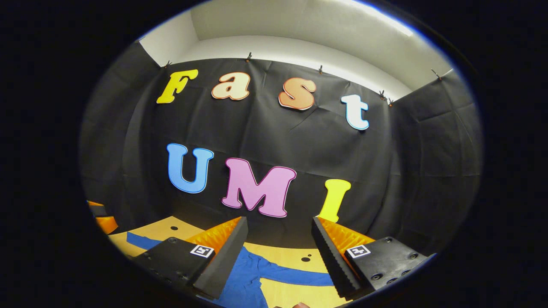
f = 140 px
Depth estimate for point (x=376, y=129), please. Roughly 58.8 centimetres from the viewpoint.
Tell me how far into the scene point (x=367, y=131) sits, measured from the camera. Roughly 58.8 centimetres from the viewpoint.
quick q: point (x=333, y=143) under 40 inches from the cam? yes
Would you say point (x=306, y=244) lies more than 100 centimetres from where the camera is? no
